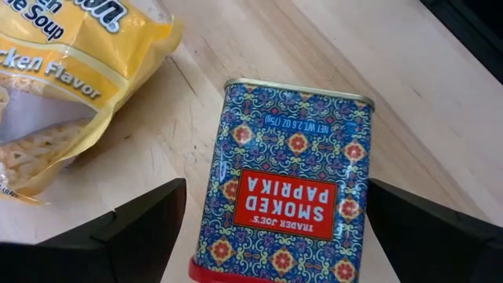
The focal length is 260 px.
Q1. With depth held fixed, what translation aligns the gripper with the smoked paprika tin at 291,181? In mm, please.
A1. Translate 4mm to the right and 9mm up.

